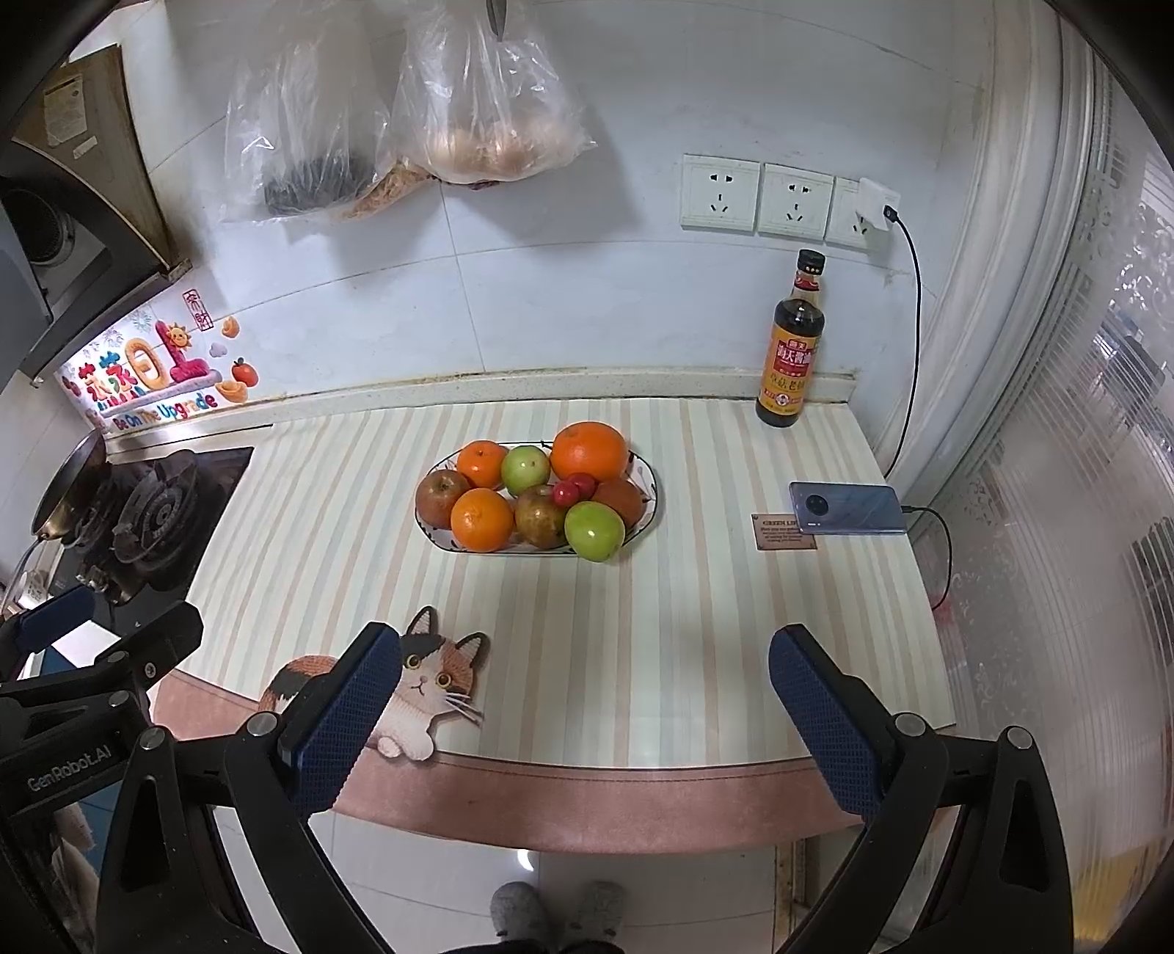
Operator: The oval patterned ceramic fruit plate at column 642, row 475 is fixed in place; which horizontal direction should the phone be shifted to reach it?
Robot: left
Operator: If the robot picked up the round green apple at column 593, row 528, would it need to carry it left or right to reach the phone?
Robot: right
Operator: In the wrist camera image, does the phone need to be moved right or left to be at the small red fruit at column 564, row 494?
Robot: left
